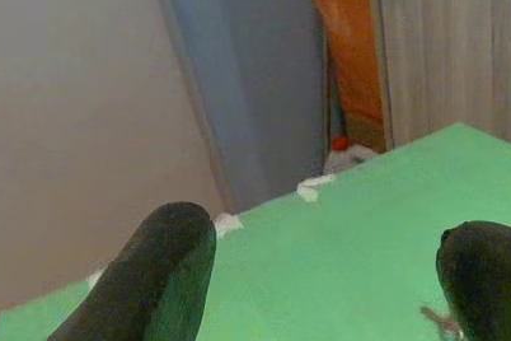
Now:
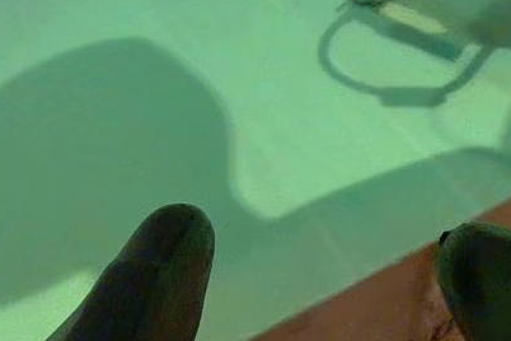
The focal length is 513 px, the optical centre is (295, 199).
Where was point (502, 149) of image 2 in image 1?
out of view
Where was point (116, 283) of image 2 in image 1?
on the gripper
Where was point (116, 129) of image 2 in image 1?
out of view
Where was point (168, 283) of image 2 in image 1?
on the gripper
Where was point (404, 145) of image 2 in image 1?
out of view
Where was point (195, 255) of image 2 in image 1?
on the gripper
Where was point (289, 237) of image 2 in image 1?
out of view
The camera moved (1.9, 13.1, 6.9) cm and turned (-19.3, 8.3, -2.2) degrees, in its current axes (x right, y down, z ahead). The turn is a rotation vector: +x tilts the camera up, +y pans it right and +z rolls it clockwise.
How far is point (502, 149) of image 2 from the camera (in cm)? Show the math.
Match in image 1: out of view, so can't triangulate
Estimated depth ≈ 25.0 cm
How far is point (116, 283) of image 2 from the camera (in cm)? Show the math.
Match in image 1: it moves with the camera, so can't triangulate
Estimated depth ≈ 7.3 cm
